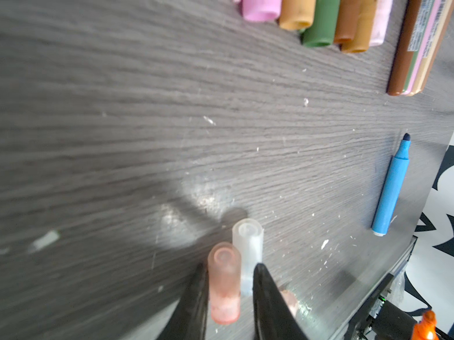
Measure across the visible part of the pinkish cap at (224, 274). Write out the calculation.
Actual span ~ 3.9 cm
Opposite edges: (224, 241), (224, 324)
Apparent span = 324 - 241 = 83 px
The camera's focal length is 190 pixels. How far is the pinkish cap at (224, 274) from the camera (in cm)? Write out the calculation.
Distance = focal length * actual span / apparent span = 190 * 3.9 / 83 = 8.9 cm
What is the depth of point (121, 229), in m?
0.068
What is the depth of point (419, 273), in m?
0.577
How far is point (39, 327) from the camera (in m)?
0.062
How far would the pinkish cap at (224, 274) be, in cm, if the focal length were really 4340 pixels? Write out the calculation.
Distance = focal length * actual span / apparent span = 4340 * 3.9 / 83 = 203.9 cm
